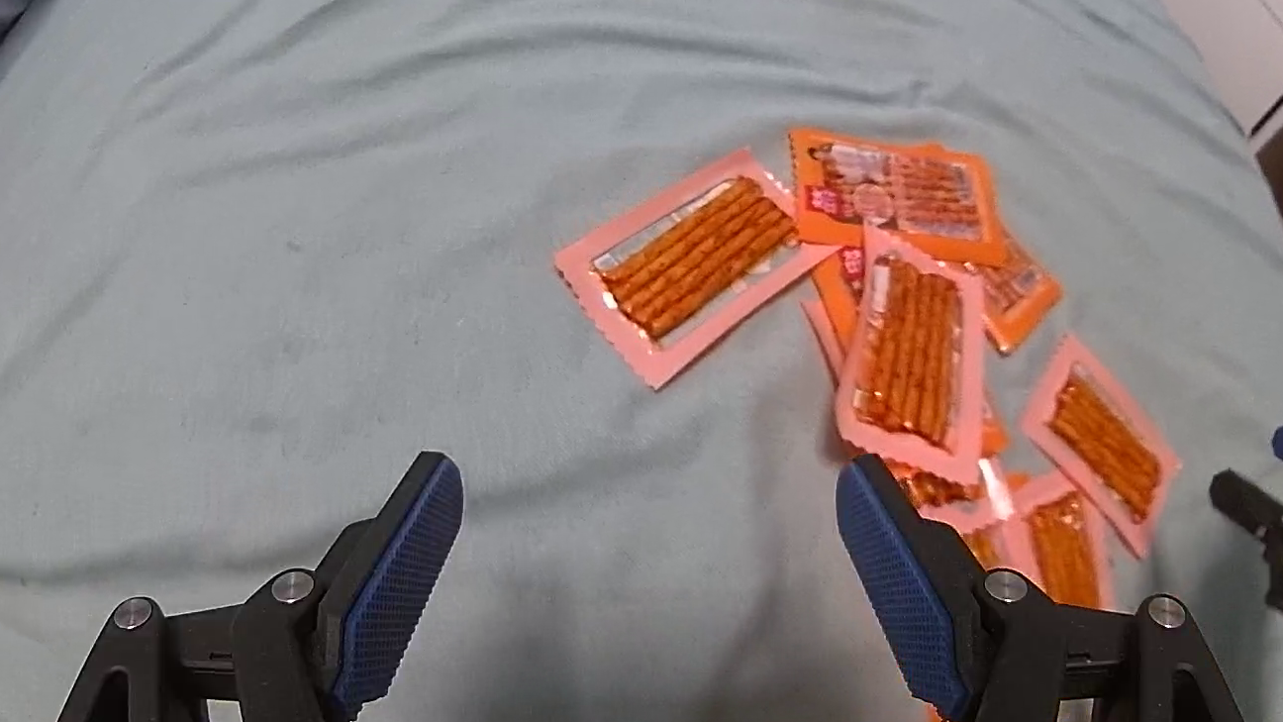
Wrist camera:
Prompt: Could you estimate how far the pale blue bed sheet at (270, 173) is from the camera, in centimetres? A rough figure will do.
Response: Estimated at 24 cm.

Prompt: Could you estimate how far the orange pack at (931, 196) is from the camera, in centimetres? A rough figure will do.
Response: Estimated at 27 cm.

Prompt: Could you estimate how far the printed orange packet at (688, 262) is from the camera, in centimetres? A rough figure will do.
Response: Estimated at 24 cm.

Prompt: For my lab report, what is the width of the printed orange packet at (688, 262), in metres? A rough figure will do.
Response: Best guess: 0.06 m.

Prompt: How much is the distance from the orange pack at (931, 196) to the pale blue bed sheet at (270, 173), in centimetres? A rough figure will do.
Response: Around 31 cm.

